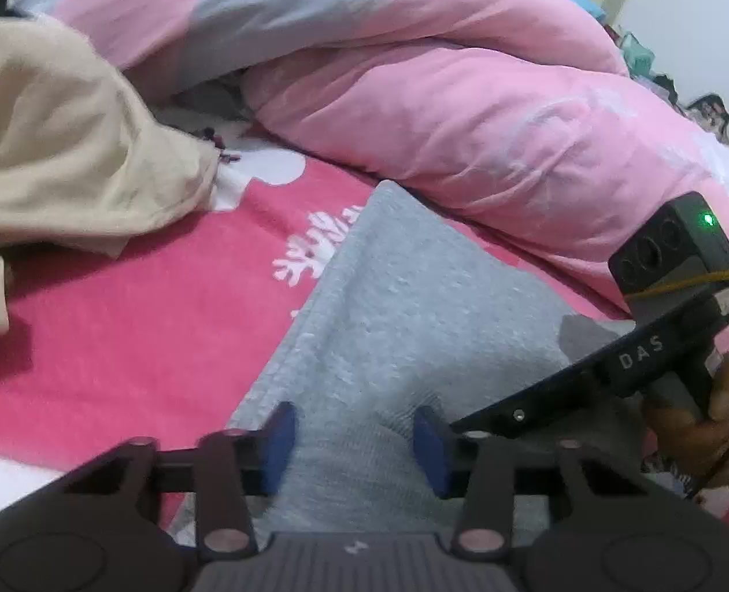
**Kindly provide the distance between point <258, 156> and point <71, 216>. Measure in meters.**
0.183 meters

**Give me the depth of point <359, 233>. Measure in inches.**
9.6 inches

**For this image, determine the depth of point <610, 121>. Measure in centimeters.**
27.8 centimeters

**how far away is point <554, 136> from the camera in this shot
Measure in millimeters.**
281 millimeters

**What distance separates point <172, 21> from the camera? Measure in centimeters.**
24.0 centimeters

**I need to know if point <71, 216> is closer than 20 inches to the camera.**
Yes

